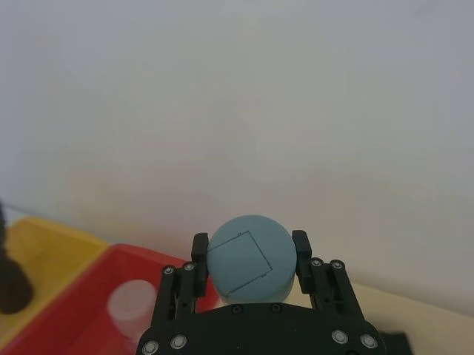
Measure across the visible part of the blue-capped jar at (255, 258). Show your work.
Real size: about 4.6 cm
Edges: (207, 260), (296, 257)
Apparent size = sqrt((296 - 207)^2 + (260 - 257)^2) = 89 px
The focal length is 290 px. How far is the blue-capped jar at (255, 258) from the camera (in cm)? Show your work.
Distance = focal length * real size / apparent size = 290 * 4.6 / 89 = 15.0 cm
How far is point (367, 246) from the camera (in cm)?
31.3
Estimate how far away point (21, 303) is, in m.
0.377
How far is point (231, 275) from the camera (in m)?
0.147
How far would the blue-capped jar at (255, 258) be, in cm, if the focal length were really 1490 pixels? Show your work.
Distance = focal length * real size / apparent size = 1490 * 4.6 / 89 = 77.0 cm
